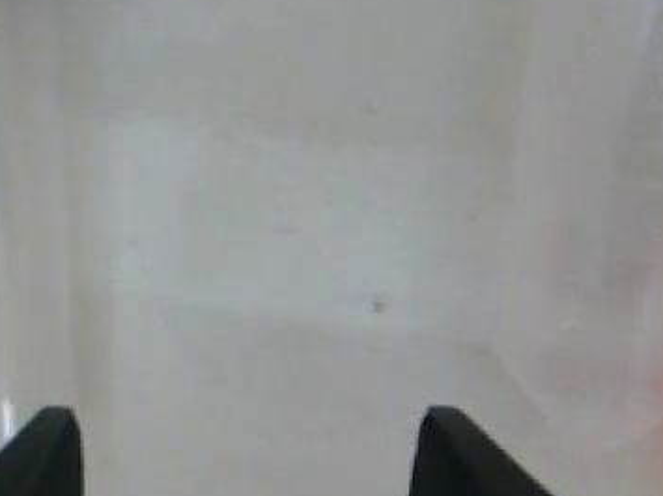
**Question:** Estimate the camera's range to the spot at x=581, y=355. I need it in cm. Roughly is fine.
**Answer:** 15

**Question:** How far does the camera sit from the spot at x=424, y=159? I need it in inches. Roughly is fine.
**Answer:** 6

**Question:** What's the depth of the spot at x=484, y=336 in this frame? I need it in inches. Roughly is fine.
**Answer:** 6

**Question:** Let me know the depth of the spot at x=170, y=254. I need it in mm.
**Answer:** 150

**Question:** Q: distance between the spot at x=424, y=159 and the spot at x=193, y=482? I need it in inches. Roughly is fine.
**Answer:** 3

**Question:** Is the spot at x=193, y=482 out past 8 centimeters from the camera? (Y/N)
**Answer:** Y.

